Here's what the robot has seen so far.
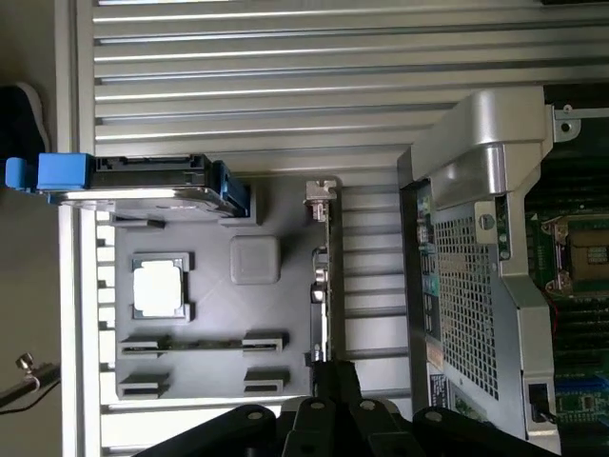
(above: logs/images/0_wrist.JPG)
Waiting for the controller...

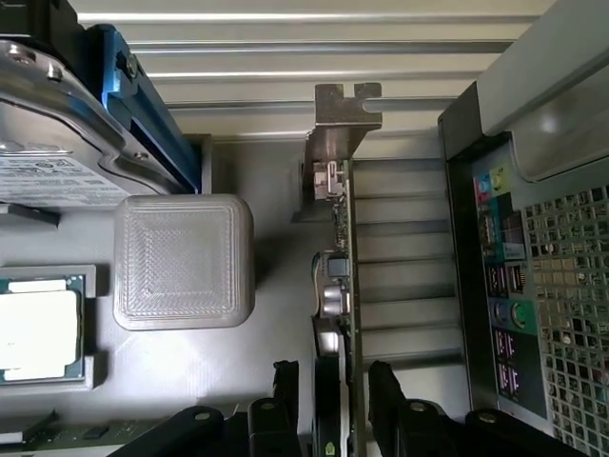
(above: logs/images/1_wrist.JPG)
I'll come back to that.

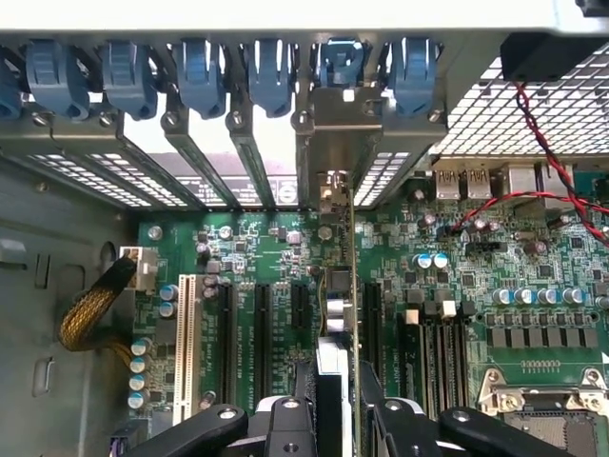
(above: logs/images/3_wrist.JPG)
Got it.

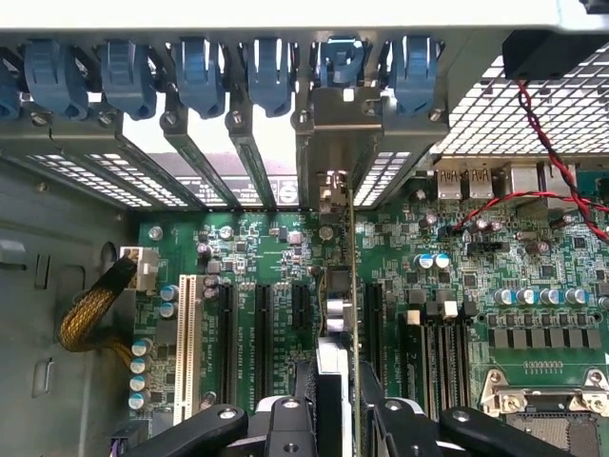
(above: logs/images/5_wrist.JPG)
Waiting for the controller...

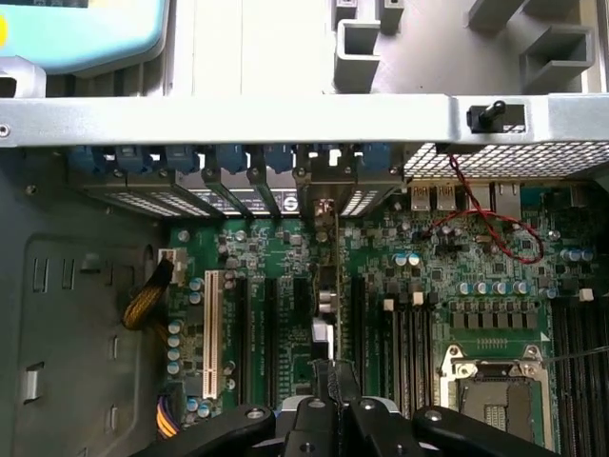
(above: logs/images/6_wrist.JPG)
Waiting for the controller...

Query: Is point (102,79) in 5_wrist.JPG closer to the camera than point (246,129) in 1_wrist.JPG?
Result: yes
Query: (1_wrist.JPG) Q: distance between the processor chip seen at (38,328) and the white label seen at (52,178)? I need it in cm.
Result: 9.4 cm
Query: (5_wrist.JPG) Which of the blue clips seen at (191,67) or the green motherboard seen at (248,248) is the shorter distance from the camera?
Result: the blue clips
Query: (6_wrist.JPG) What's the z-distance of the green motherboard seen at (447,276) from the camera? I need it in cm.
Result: 27.1 cm
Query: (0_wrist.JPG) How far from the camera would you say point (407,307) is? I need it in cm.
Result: 35.0 cm
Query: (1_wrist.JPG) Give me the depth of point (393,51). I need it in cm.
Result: 24.4 cm
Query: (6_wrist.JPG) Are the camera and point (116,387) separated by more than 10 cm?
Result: yes
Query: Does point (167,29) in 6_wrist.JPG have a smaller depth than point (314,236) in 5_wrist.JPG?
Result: no
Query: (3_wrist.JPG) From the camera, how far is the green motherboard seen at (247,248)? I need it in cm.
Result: 22.2 cm
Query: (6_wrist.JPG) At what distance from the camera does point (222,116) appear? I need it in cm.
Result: 12.6 cm
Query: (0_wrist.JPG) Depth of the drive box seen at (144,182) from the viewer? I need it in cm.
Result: 20.9 cm
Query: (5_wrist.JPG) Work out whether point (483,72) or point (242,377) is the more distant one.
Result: point (242,377)
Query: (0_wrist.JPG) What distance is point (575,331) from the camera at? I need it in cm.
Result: 34.2 cm
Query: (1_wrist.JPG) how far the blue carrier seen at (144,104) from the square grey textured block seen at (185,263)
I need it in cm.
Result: 6.2 cm
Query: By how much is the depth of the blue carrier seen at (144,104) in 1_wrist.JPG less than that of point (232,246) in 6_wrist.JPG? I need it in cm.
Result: 16.3 cm
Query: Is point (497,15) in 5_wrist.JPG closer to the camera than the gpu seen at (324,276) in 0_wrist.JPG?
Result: yes
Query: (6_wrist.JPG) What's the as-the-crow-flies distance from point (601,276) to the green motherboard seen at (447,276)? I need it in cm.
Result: 11.2 cm
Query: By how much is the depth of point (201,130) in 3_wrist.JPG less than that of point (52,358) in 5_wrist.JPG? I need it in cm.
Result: 3.8 cm
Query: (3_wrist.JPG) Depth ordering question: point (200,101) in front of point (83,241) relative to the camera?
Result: yes
